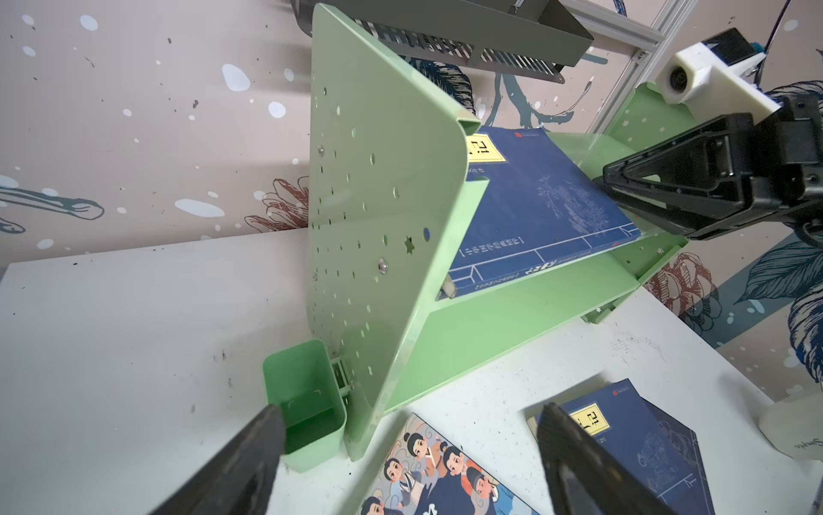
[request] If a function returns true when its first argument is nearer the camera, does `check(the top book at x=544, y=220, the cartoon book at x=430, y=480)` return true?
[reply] yes
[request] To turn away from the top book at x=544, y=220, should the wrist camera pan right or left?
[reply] left
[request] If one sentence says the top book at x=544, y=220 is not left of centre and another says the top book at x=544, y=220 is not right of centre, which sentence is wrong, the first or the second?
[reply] the second
